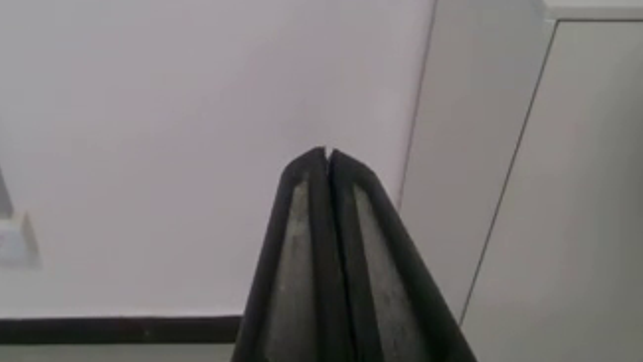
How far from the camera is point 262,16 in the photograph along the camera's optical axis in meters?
0.675

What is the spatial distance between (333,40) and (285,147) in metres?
0.148

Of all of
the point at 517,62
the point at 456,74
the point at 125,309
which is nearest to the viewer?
the point at 517,62

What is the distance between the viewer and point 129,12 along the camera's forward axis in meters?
0.656

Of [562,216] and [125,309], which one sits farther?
[125,309]

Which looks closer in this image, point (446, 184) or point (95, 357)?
point (446, 184)

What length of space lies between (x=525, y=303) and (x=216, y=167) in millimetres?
389

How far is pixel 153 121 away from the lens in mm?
743

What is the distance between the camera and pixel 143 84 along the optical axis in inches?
27.93

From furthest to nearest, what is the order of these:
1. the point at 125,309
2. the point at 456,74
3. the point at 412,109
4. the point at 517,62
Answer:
the point at 125,309
the point at 412,109
the point at 456,74
the point at 517,62

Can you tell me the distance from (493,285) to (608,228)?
0.105 meters

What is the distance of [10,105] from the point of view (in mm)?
710

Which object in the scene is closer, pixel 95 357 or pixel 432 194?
pixel 432 194

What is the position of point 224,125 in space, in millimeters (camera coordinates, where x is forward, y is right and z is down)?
(755, -115, -65)

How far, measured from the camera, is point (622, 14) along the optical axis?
421 mm

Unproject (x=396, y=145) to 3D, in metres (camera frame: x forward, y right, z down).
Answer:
(0.800, 0.089, -0.043)

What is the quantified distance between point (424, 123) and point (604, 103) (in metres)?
0.275

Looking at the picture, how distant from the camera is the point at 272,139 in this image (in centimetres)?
77.4

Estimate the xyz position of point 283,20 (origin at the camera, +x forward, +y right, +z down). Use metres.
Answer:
(0.681, -0.041, -0.167)

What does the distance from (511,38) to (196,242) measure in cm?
53.1

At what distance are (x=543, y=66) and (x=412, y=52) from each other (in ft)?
0.954

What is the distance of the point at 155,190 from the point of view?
81.0 cm

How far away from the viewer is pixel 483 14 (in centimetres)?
54.2
